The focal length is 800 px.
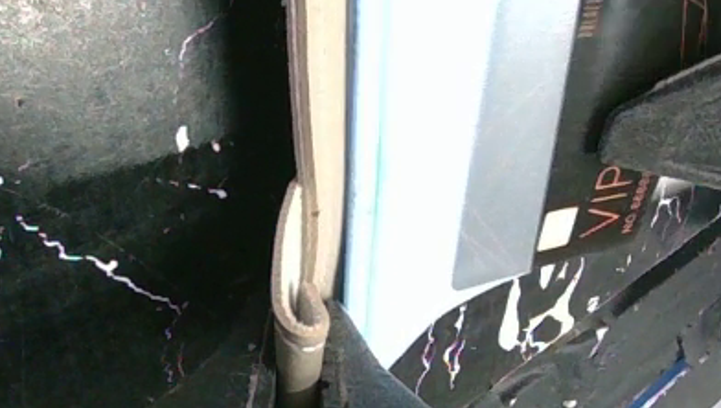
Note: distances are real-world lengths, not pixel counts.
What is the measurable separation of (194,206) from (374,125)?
0.104ft

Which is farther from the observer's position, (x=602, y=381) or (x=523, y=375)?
(x=602, y=381)

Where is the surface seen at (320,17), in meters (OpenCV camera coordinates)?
(-0.005, -0.025, 0.106)

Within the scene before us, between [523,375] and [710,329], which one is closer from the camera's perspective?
[523,375]

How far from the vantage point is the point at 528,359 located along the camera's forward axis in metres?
0.243

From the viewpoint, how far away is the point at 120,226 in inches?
4.68

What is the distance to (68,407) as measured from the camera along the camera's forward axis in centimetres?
12.6

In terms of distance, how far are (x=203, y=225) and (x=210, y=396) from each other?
0.043 m

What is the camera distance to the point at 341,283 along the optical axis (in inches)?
5.41

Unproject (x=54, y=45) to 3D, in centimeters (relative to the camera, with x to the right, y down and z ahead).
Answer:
(-3.9, -2.0, 10.0)

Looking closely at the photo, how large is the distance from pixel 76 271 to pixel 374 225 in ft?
0.159

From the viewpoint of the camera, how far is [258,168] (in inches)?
5.27

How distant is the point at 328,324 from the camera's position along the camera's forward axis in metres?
0.119

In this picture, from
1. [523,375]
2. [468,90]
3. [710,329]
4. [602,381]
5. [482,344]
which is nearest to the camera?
[468,90]

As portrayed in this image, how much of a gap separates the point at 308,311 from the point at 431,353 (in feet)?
0.276

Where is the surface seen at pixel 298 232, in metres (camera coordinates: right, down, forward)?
(-0.010, 0.004, 0.123)

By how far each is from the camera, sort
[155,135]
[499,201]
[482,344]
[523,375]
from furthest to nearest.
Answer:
[523,375] > [482,344] > [499,201] > [155,135]

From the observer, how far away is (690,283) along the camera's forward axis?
12.88 inches

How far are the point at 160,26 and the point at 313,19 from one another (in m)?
0.022

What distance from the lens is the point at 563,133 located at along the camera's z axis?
6.53 inches

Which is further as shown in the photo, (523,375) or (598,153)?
(523,375)

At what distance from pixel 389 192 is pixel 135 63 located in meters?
0.047

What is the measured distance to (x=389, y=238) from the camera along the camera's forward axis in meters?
0.140
